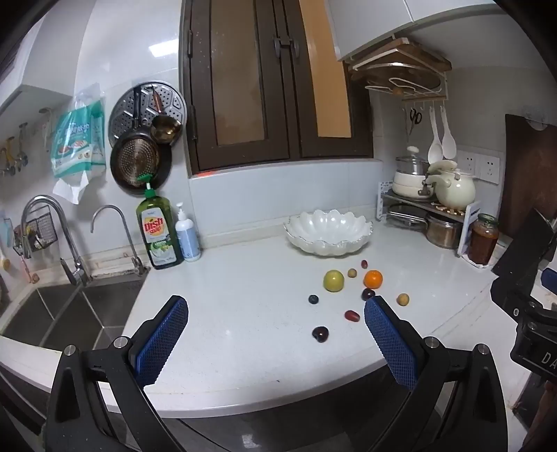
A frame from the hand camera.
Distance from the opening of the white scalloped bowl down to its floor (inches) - 2.4 in
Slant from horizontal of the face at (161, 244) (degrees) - 89 degrees
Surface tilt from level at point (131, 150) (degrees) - 88 degrees
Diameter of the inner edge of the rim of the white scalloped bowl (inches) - 10.5 in
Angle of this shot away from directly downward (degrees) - 70 degrees
